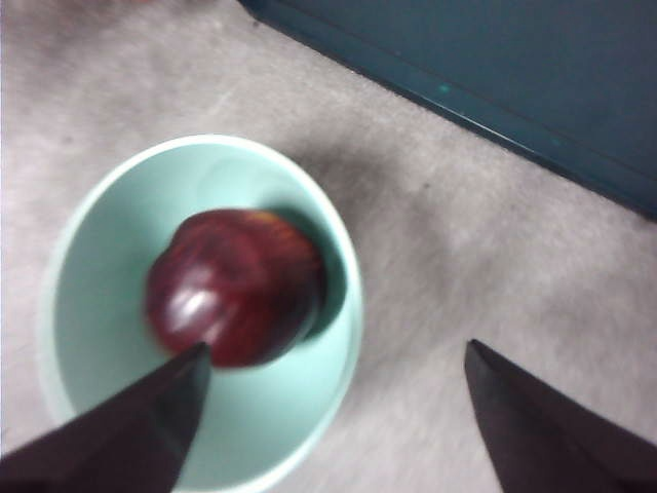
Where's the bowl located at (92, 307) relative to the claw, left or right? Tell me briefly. Hmm, left.
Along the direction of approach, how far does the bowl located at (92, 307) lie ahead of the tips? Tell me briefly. Looks like 6.4 cm.
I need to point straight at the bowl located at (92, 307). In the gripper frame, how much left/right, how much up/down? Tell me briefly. It's 10.0 cm left and 2.0 cm down.
